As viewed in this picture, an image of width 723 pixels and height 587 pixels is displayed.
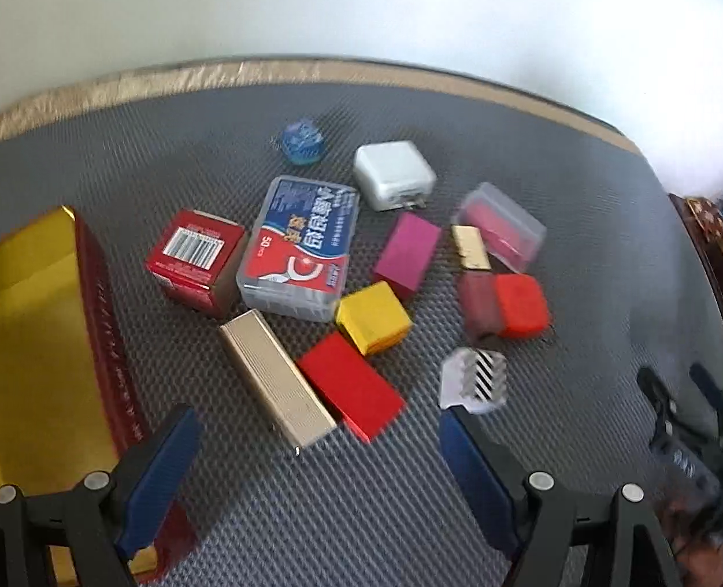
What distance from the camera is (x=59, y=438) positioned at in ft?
0.487

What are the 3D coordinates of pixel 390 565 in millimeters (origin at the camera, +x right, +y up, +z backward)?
(21, -143, -147)

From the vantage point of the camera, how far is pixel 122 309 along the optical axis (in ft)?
0.637

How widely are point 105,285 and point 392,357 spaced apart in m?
0.192

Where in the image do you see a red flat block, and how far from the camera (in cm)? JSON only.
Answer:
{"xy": [351, 385], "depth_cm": 17.8}

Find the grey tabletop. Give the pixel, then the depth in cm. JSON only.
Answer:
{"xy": [266, 515], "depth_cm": 15.1}

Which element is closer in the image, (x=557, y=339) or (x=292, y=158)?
(x=557, y=339)

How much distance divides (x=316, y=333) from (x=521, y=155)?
30.9cm

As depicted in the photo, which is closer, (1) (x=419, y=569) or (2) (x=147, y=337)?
(1) (x=419, y=569)

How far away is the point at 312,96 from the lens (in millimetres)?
343

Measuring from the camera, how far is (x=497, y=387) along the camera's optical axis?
0.183 metres

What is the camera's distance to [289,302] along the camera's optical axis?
7.62 inches

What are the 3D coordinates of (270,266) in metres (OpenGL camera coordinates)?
(-0.049, 0.015, -0.186)

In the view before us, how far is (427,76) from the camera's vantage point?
0.413 m

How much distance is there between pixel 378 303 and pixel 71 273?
8.88 inches

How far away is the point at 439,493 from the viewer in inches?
6.77

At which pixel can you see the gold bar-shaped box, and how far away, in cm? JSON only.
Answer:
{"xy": [276, 378], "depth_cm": 17.2}

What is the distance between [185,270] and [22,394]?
16.2 cm

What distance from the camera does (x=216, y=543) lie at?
0.137 meters

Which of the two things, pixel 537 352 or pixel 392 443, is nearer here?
pixel 392 443
